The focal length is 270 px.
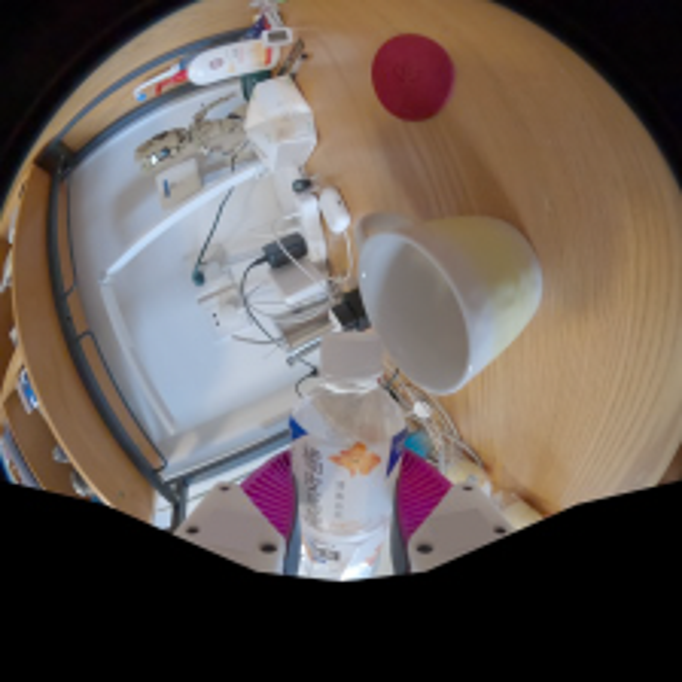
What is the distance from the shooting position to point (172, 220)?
0.34 meters

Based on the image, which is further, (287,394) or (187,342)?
(287,394)

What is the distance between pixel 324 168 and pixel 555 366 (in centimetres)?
33.5

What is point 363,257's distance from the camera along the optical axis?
5.79 inches

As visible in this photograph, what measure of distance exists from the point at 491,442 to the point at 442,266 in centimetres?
22.7

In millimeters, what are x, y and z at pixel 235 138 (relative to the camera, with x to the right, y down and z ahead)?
(-177, -333, 315)

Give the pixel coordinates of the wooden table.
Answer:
(580, 153)

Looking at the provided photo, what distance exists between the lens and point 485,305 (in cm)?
9.6

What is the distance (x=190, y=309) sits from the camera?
0.44 metres

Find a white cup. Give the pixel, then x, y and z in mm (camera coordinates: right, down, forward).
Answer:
[458, 290], at (43, -18, 92)

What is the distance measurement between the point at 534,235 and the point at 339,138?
231mm

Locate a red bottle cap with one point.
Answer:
(409,74)

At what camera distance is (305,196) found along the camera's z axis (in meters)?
0.35

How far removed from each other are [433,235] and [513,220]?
73 mm

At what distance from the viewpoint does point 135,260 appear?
37.8cm

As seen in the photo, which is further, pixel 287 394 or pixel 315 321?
pixel 287 394

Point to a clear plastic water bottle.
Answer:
(345, 458)

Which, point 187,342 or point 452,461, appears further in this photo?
point 187,342

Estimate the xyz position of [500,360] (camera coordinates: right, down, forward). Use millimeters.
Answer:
(127, 17, 186)

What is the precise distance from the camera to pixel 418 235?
10.6cm

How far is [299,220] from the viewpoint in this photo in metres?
0.37
